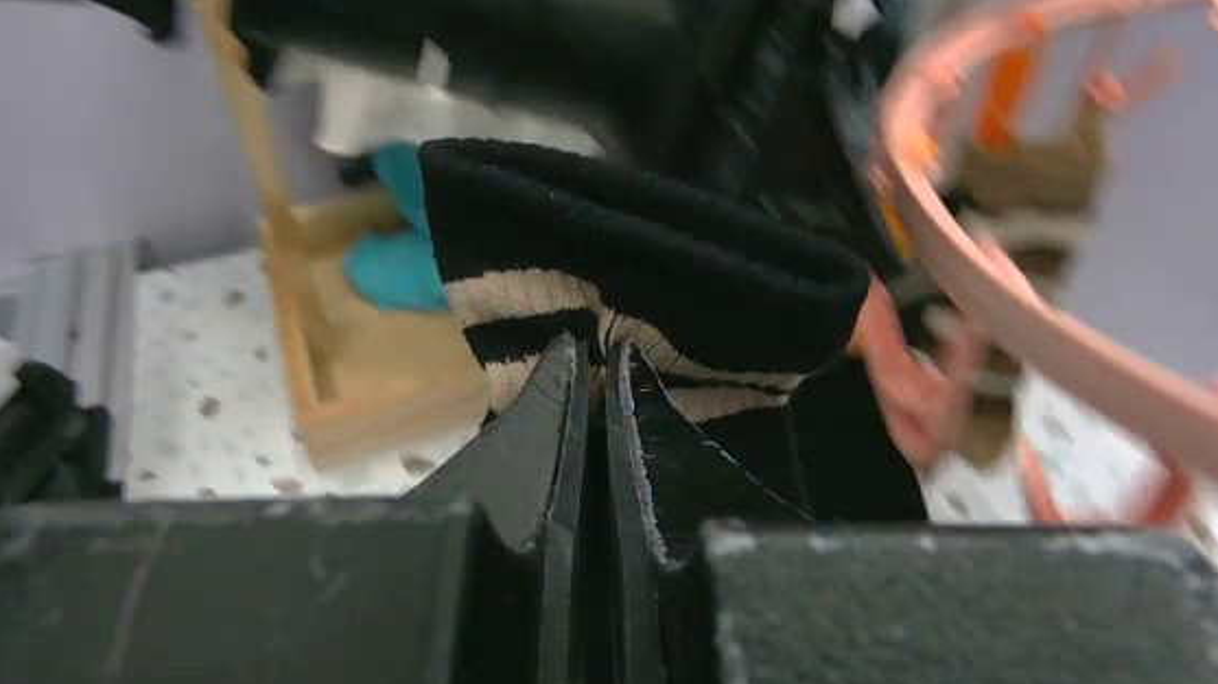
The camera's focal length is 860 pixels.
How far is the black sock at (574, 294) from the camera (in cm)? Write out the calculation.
Real span: about 6.7 cm
Edges: (436, 253), (819, 369)
Span in pixels = sqrt((819 - 436)^2 + (369 - 253)^2) = 400 px
Distance from the camera = focal length * real span / span in pixels = 860 * 6.7 / 400 = 14.4 cm
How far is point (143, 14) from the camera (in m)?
0.21
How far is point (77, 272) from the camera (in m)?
0.74
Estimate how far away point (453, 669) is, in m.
0.03
